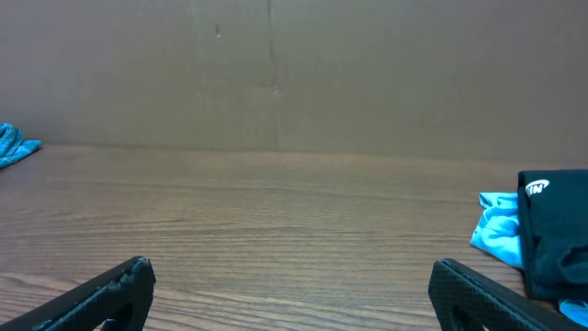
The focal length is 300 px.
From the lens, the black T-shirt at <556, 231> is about twenty-nine centimetres away.
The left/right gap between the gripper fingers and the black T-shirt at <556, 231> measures twenty-six centimetres right.
